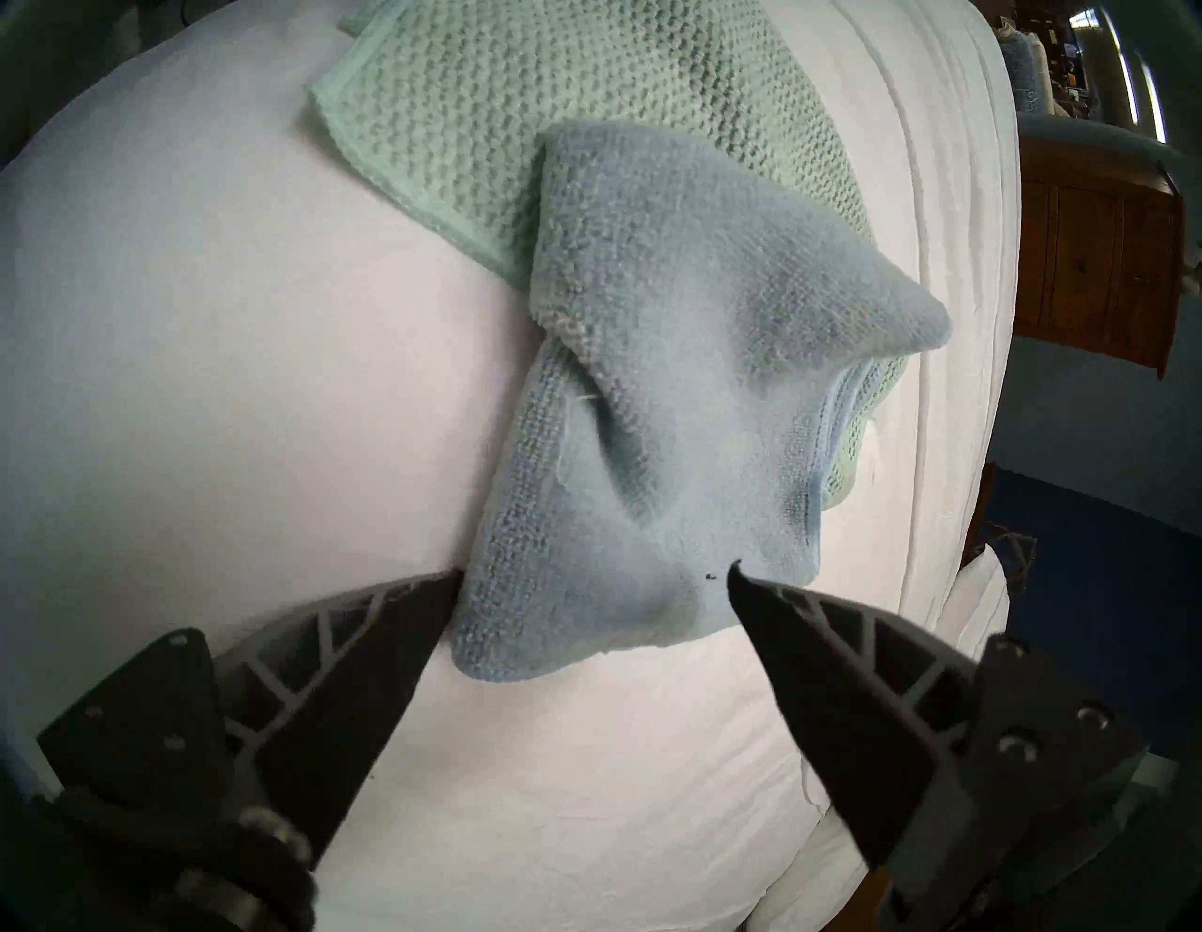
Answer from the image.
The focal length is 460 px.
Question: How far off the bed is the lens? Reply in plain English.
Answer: The camera is 9.9 cm above the bed.

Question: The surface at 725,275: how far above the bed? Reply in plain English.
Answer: Measured up from the bed, the surface at 725,275 is at 2.7 cm.

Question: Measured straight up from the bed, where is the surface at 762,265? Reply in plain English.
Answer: Measured up from the bed, the surface at 762,265 is at 3.3 cm.

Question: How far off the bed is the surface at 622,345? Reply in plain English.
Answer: Relative to the bed, the height of the surface at 622,345 is 2.3 cm.

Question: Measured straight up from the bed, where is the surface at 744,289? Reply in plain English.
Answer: Relative to the bed, the height of the surface at 744,289 is 2.9 cm.

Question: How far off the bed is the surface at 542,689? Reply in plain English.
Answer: Measured up from the bed, the surface at 542,689 is at 0.0 cm.

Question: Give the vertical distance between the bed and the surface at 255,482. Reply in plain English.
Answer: The surface at 255,482 is 0.0 cm above the bed.

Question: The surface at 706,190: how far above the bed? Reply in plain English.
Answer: Measured up from the bed, the surface at 706,190 is at 2.8 cm.

